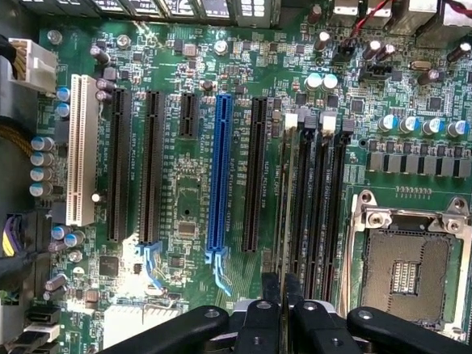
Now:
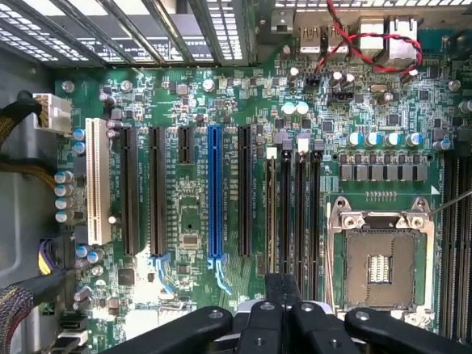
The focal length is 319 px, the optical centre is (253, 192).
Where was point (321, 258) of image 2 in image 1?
[338, 260]
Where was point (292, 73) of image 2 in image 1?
[322, 38]
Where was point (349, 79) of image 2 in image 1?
[389, 50]
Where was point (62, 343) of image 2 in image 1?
[28, 339]
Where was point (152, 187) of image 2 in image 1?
[146, 162]
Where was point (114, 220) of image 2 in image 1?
[98, 198]
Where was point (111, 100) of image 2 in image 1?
[105, 56]
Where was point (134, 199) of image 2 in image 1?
[124, 175]
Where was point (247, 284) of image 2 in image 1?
[249, 285]
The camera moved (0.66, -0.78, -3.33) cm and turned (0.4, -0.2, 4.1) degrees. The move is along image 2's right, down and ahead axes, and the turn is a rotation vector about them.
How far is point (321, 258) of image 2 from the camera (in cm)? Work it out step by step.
Same point in image 1: (338, 260)
Lens distortion: small
With the camera's turn undone = (338, 260) rotated by (-0.4, 0.2, -4.1) degrees = (344, 256)
Shift in x = 344 - 321 = 23 px
Pixels from centre = 344 - 253 = 91 px
Depth = (focal length * move right - pixels from centre * move ahead) / shift = (319 * 0.66 - 91 * (-3.33)) / 23 = (210.54 - (-303.03)) / 23 = 513.57 / 23 = 22.3 cm
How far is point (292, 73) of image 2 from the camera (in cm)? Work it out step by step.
Same point in image 1: (322, 38)
Lens distortion: small
With the camera's turn undone = (322, 38) rotated by (-0.4, 0.2, -4.1) degrees = (312, 36)
Shift in y = 36 - 73 = -37 px
Pixels from centre = 36 - 192 = -156 px
Depth = (focal length * move down - pixels from centre * move ahead) / shift = (319 * (-0.78) - (-156) * (-3.33)) / (-37) = (-248.82 - 519.48) / (-37) = -768.3 / (-37) = 20.8 cm
